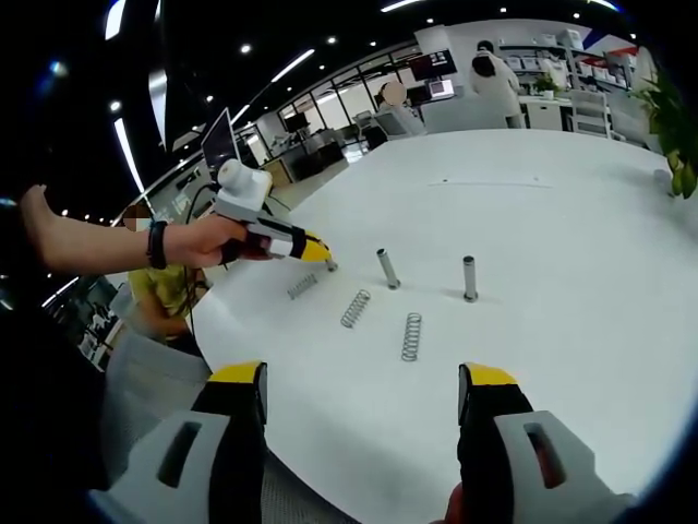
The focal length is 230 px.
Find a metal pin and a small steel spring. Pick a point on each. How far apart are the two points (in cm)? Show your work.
Metal pin: pixel (394, 283), depth: about 29.7 cm
Small steel spring: pixel (354, 310), depth: about 29.7 cm
Difference in the image plane: about 6.2 cm
Depth difference = 29.7 - 29.7 = 0.0 cm
Straight-line distance = sqrt(difference in the image plane^2 + depth difference^2) = sqrt(6.2^2 + 0.0^2) = 6.2 cm
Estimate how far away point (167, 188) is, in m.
4.100
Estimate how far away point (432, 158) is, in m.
0.646
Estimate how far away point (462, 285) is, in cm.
25.9
